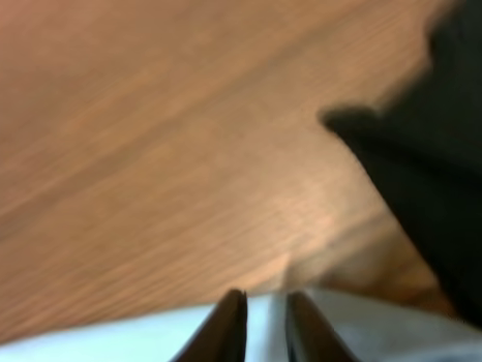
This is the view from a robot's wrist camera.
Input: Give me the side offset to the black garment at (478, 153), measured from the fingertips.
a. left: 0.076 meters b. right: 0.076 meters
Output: b. right: 0.076 meters
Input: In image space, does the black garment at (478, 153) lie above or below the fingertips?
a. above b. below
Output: a. above
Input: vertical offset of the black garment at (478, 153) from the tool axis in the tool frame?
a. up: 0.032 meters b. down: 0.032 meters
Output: a. up: 0.032 meters
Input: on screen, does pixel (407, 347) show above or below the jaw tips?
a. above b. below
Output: b. below
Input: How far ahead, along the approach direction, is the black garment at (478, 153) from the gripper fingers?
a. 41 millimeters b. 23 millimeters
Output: a. 41 millimeters
